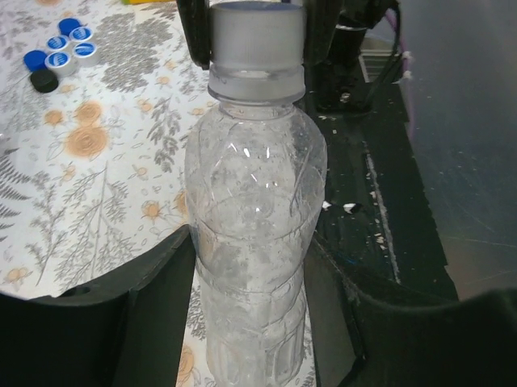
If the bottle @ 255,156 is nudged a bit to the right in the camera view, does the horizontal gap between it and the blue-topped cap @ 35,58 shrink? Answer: No
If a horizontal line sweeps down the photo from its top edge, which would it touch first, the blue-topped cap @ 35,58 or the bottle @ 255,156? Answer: The blue-topped cap
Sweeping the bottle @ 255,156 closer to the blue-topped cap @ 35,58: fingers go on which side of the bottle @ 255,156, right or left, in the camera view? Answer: Right
